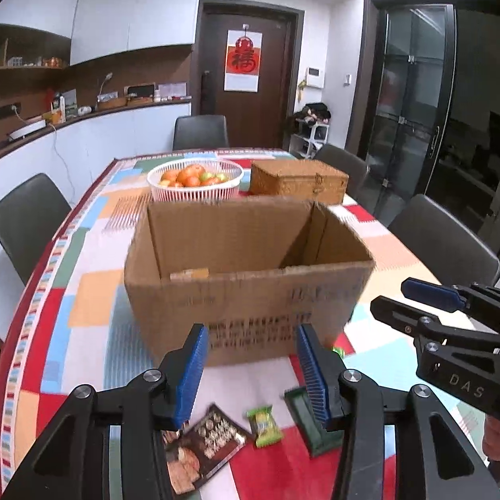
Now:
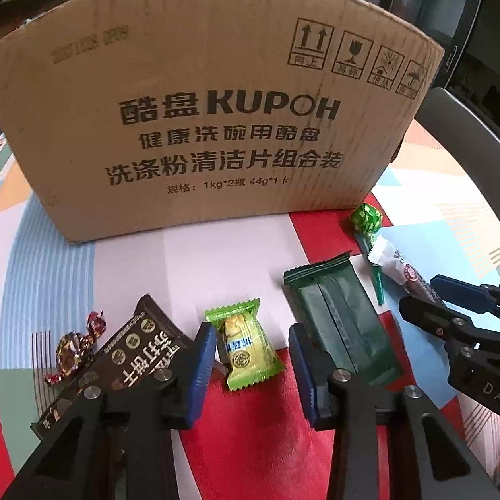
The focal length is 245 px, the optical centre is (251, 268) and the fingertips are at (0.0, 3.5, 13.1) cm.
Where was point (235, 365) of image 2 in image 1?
[260, 435]
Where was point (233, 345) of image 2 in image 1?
[259, 426]
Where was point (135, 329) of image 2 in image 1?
[210, 419]
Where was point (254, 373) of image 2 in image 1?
[270, 438]
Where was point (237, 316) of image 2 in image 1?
[261, 412]
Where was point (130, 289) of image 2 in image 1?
[203, 399]
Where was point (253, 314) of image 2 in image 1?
[269, 412]
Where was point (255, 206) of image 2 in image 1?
[270, 354]
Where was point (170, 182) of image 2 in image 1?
[227, 349]
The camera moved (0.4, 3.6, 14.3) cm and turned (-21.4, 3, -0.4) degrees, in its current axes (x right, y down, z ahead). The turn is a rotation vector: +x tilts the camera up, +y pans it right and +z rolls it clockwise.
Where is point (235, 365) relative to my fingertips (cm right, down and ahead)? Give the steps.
Same point in image 1: (260, 435)
Lens distortion: too large to triangulate
Depth by eye: about 11.3 cm
Right of the camera: about -0.8 cm
Down from the camera: about 4.7 cm
Offset = (right, down, depth) - fingertips = (-0.8, 4.7, 11.3) - (0.0, 3.5, 13.1) = (-0.8, 1.2, -1.8) cm
If I closed now, would that point be between the fingertips? yes
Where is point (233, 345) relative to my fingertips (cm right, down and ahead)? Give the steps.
Same point in image 1: (259, 426)
Lens distortion: too large to triangulate
Depth by eye: about 11.5 cm
Right of the camera: about -0.9 cm
Down from the camera: about 3.8 cm
Offset = (right, down, depth) - fingertips = (-0.9, 3.8, 11.5) - (0.0, 3.5, 13.1) = (-0.9, 0.3, -1.6) cm
If I closed now, would that point be between the fingertips? yes
